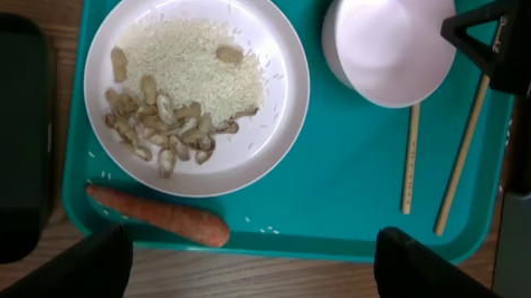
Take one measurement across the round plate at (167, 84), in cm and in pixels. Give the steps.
Actual size ~ 18.7 cm
Edge pixels: (84, 84), (309, 84)
Size in the image = 309 - 84 = 225 px
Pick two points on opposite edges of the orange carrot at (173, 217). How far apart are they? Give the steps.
Actual size ~ 12.7 cm
Edge pixels: (86, 188), (229, 236)
Size in the image = sqrt((229 - 86)**2 + (236 - 188)**2) = 151 px
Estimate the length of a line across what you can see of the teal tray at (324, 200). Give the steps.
Actual size ~ 41.0 cm
Edge pixels: (76, 65), (510, 109)
Size in the image = sqrt((510 - 76)**2 + (109 - 65)**2) = 436 px
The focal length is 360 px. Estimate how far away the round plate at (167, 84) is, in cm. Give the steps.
Depth = focal length * actual size / size in the image = 360 * 18.7 / 225 = 29.9 cm
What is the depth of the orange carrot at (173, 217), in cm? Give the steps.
Depth = focal length * actual size / size in the image = 360 * 12.7 / 151 = 30.3 cm
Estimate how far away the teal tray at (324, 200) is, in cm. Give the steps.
Depth = focal length * actual size / size in the image = 360 * 41.0 / 436 = 33.9 cm
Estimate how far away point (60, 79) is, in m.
0.30
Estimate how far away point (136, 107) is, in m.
0.30
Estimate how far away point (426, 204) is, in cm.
37.2
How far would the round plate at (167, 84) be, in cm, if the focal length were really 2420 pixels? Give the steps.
Depth = focal length * actual size / size in the image = 2420 * 18.7 / 225 = 201.1 cm
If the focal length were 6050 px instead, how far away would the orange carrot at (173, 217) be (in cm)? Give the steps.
Depth = focal length * actual size / size in the image = 6050 * 12.7 / 151 = 508.8 cm
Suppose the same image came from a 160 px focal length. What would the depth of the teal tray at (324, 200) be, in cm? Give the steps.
Depth = focal length * actual size / size in the image = 160 * 41.0 / 436 = 15.0 cm
